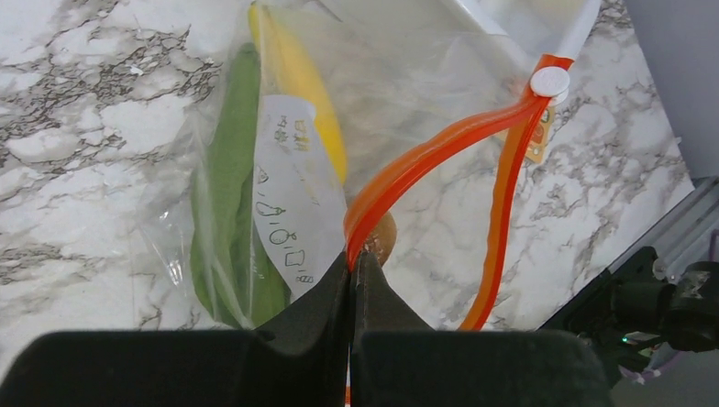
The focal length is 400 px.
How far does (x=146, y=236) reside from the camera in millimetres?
305

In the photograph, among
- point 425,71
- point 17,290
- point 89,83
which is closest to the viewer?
point 17,290

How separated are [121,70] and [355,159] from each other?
7.87 inches

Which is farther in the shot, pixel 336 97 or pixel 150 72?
pixel 336 97

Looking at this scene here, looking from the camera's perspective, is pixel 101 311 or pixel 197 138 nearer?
pixel 101 311

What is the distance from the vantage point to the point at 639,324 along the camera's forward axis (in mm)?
454

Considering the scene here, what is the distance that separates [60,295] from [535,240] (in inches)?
17.70

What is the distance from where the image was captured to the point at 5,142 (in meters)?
0.28

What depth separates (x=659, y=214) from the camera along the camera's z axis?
0.55 meters

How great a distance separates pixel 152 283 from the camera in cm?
30.4

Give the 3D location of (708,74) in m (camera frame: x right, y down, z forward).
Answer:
(0.510, -0.189, 0.559)

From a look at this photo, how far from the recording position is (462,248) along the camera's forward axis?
0.42 meters

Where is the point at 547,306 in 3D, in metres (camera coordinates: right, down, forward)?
(0.221, 0.121, 0.455)

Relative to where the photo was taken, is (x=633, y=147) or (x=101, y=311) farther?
(x=633, y=147)

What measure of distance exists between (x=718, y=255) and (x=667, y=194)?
6.10 inches

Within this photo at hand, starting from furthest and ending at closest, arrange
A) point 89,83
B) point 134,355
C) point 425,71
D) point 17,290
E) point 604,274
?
point 604,274, point 425,71, point 89,83, point 17,290, point 134,355

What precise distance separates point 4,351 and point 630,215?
666mm

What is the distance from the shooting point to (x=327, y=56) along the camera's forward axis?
0.38m

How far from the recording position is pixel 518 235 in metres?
0.45

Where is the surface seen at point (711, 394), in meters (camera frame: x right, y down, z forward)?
(0.516, 0.281, 0.554)

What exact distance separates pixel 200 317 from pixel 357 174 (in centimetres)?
18.1

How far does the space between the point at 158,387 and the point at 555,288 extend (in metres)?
0.51

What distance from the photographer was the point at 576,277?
1.564 ft
